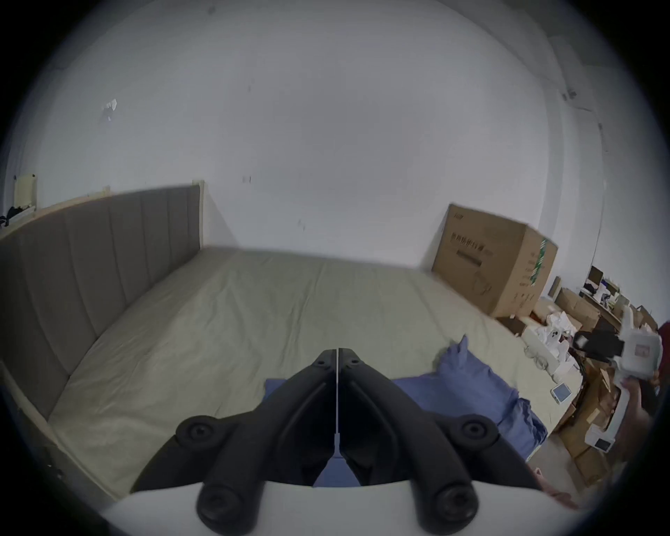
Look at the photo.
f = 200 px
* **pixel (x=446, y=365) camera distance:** 46.6 centimetres
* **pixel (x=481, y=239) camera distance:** 88.6 centimetres
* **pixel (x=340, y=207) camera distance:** 106.4 centimetres
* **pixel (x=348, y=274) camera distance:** 96.4 centimetres
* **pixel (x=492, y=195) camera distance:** 114.9 centimetres
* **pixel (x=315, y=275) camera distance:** 88.5 centimetres
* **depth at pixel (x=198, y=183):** 83.7 centimetres
